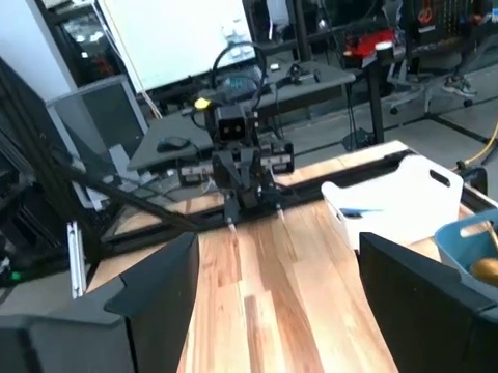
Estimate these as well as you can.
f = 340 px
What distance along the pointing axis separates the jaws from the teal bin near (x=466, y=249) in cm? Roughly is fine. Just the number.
29
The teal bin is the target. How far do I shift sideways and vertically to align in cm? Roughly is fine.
right: 28; down: 18
